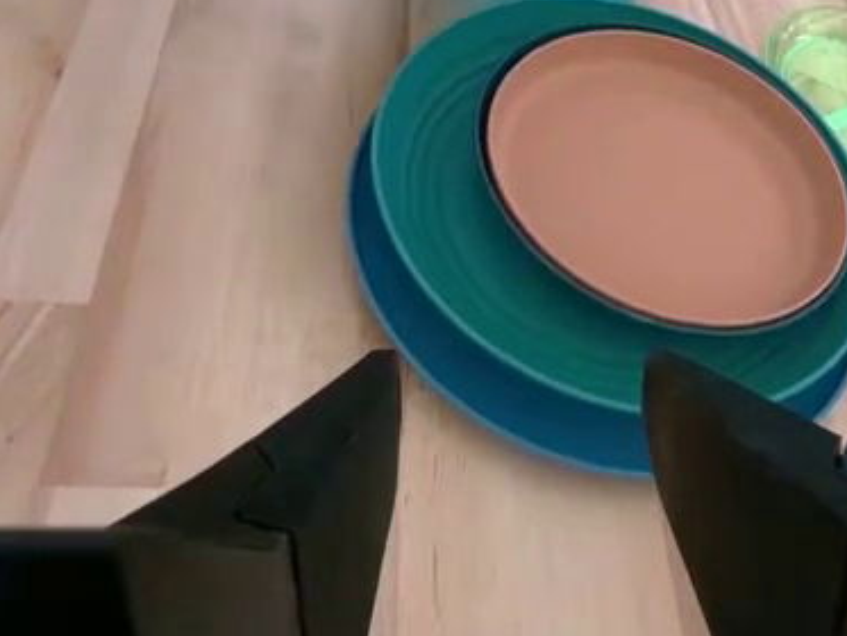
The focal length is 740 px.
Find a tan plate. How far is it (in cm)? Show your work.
Pixel: (666, 178)
Edges: (500, 86), (836, 272)
Span in pixels = sqrt((836 - 500)^2 + (272 - 86)^2) = 384 px
True span ≈ 18.2 cm
Distance from the camera = focal length * true span / span in pixels = 740 * 18.2 / 384 = 35.1 cm
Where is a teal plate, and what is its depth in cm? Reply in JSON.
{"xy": [562, 337], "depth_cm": 30.2}
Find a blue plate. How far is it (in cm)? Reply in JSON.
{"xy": [586, 434], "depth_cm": 29.7}
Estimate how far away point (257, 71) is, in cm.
40.2
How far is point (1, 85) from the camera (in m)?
0.370
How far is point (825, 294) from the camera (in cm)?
33.1
